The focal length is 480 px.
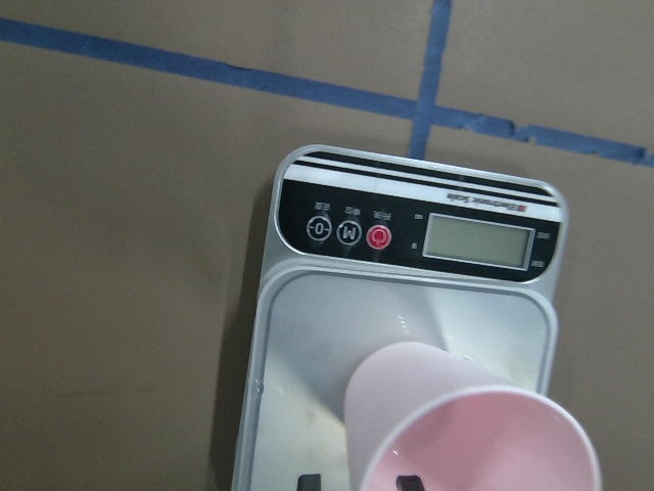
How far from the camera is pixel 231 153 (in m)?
0.238

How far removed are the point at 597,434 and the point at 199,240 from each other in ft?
0.827

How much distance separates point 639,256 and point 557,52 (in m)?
0.122

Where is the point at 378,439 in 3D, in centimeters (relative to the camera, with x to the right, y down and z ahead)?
(1.7, 6.5, 16.1)

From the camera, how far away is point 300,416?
0.223 metres

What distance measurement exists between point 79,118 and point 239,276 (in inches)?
4.25

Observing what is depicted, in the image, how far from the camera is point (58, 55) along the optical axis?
0.223 metres

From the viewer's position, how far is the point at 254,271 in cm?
24.6

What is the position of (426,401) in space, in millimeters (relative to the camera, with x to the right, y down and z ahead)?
(33, 52, 160)

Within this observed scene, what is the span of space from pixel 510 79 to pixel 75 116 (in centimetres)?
21.9

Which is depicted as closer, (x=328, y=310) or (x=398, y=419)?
(x=398, y=419)

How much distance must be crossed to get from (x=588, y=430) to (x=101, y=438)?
0.887 ft

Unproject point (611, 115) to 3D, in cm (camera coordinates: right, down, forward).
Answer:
(15.4, -7.2, 25.7)

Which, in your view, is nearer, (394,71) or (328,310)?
(328,310)

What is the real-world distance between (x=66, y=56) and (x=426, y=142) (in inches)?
7.09

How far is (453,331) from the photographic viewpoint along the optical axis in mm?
227

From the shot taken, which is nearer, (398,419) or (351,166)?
(398,419)

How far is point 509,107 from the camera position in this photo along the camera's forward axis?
0.251 m

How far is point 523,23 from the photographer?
0.807 feet

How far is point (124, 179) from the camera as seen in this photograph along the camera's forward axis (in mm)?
233

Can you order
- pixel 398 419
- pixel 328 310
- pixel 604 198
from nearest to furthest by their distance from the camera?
pixel 398 419, pixel 328 310, pixel 604 198

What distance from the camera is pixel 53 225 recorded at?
0.232 metres

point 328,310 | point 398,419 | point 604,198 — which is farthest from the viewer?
point 604,198
